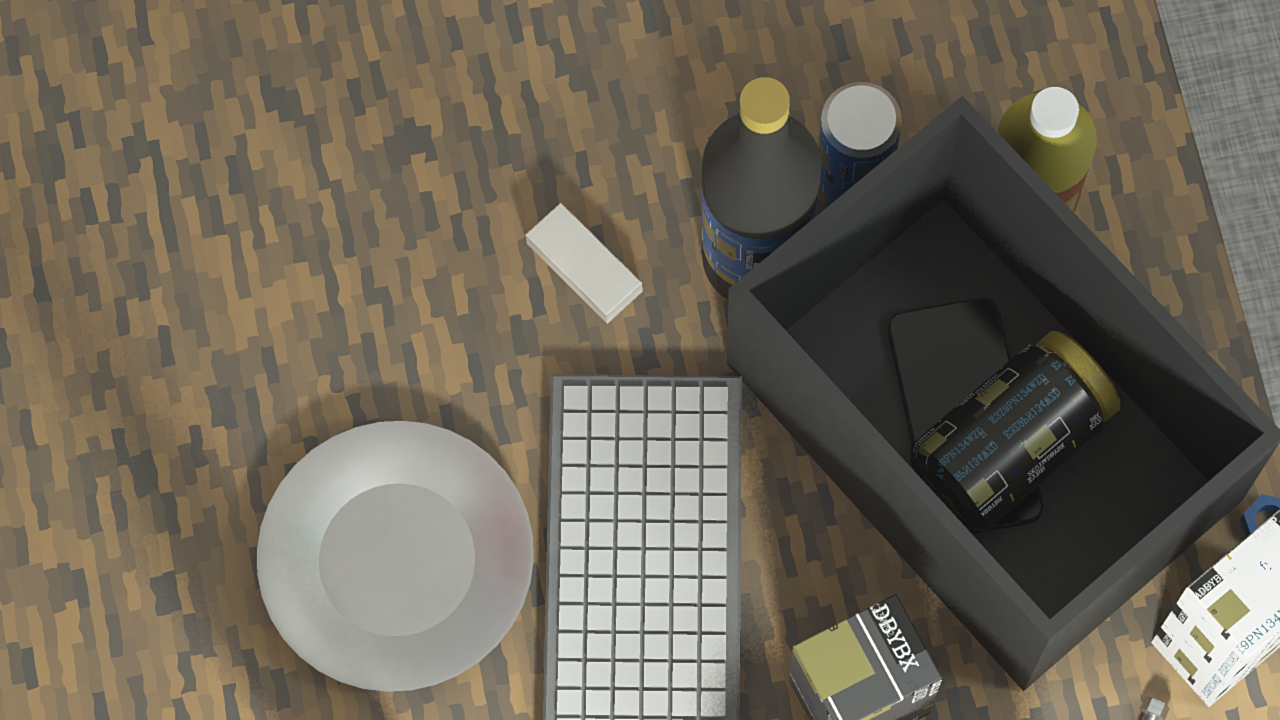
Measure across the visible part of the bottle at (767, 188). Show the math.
Real size ≈ 7.4 cm
Opposite edges: (702, 188), (818, 188)
Size in the image = 818 - 702 = 116 px
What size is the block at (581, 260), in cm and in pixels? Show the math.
Real size ≈ 8.4 cm
Opposite edges: (541, 220), (626, 305)
Size in the image = sqrt((626 - 541)^2 + (305 - 220)^2) = 120 px
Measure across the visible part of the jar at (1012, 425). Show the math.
Real size ≈ 7.5 cm
Opposite edges: (979, 386), (1053, 472)
Size in the image = sqrt((1053 - 979)^2 + (472 - 386)^2) = 113 px
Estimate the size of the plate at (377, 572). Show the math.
Real size ≈ 18.4 cm
Opposite edges: (297, 653), (492, 459)
Size in the image = sqrt((492 - 297)^2 + (653 - 459)^2) = 275 px
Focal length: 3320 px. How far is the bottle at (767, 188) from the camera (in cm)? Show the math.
Depth = focal length * real size / size in the image = 3320 * 7.4 / 116 = 211.8 cm
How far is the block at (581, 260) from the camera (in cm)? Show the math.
Depth = focal length * real size / size in the image = 3320 * 8.4 / 120 = 232.4 cm
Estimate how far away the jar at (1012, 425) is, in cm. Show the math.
Depth = focal length * real size / size in the image = 3320 * 7.5 / 113 = 220.4 cm
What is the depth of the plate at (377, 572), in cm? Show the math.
Depth = focal length * real size / size in the image = 3320 * 18.4 / 275 = 222.1 cm
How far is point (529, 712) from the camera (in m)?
2.207
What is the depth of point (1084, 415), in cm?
217.7
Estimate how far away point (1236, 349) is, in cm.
226.9
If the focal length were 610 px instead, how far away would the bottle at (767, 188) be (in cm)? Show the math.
Depth = focal length * real size / size in the image = 610 * 7.4 / 116 = 38.9 cm
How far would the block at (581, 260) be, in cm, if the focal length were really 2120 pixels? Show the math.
Depth = focal length * real size / size in the image = 2120 * 8.4 / 120 = 148.4 cm
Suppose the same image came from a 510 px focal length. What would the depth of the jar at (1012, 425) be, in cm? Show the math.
Depth = focal length * real size / size in the image = 510 * 7.5 / 113 = 33.8 cm
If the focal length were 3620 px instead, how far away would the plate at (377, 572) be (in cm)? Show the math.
Depth = focal length * real size / size in the image = 3620 * 18.4 / 275 = 242.2 cm
